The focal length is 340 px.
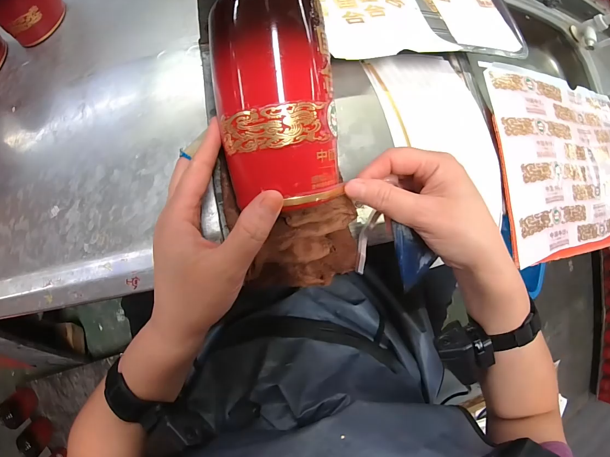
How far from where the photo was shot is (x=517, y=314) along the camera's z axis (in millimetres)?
233

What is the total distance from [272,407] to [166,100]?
0.311 meters

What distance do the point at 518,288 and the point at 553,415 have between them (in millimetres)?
185

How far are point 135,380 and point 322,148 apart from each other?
21.9cm

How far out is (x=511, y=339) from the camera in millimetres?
238

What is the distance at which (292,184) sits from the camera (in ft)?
0.697

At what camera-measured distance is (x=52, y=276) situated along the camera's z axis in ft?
0.853

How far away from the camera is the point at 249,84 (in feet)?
0.686

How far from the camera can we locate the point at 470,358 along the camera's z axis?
0.812 ft

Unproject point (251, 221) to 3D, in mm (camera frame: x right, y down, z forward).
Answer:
(-32, -4, 203)

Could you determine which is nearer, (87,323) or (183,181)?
(183,181)

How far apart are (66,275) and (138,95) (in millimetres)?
190

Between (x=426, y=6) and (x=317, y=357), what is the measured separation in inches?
18.18

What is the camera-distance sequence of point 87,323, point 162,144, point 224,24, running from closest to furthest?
point 224,24
point 162,144
point 87,323

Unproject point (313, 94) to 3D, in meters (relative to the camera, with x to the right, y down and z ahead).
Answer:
(0.005, -0.090, 0.215)

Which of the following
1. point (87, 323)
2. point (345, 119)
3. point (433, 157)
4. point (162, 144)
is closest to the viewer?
point (433, 157)

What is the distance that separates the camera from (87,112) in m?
0.281

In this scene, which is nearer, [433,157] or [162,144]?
[433,157]

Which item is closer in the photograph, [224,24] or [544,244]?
[224,24]

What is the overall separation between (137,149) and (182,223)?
0.138 m

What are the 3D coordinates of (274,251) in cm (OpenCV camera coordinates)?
(-2.4, 1.8, 26.3)

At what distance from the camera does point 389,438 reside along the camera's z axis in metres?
0.202

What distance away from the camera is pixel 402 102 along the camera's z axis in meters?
0.351
